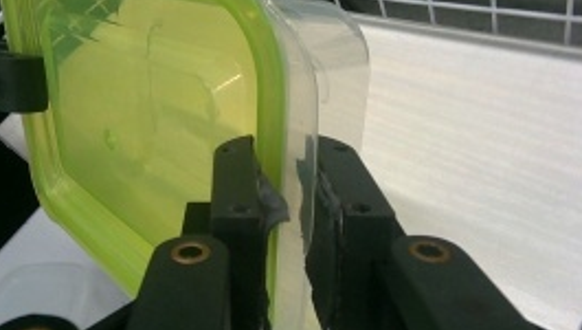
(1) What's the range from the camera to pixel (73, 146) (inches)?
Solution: Estimated at 7.9 inches.
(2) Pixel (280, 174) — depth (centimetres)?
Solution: I'd say 9.3 centimetres.
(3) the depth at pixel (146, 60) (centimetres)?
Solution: Roughly 16.7 centimetres from the viewpoint.
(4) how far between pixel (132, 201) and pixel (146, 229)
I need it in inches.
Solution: Approximately 0.5 inches.
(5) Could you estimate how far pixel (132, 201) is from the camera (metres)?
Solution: Roughly 0.192 metres.
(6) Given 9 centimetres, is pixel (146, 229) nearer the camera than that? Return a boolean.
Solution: False
